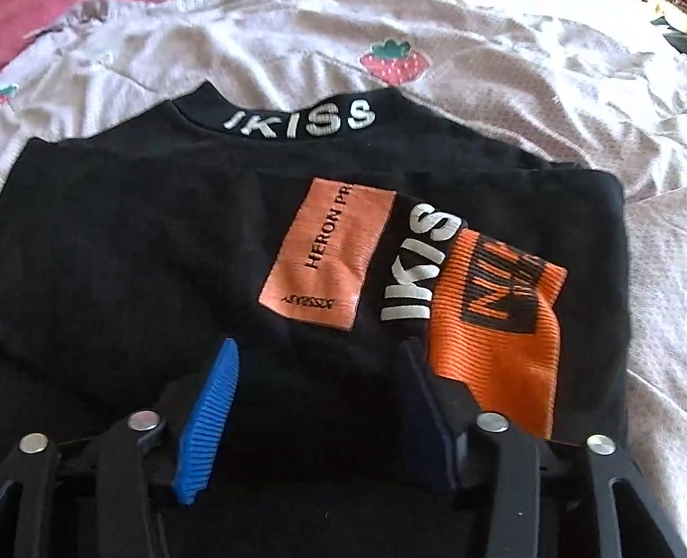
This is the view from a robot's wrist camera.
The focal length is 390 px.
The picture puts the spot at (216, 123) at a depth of 224 mm.
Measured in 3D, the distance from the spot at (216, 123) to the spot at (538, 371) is 224 mm.
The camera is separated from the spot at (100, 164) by 191 mm.
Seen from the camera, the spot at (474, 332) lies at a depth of 137 mm.
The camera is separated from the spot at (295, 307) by 151 mm.
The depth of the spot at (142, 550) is 43 mm.
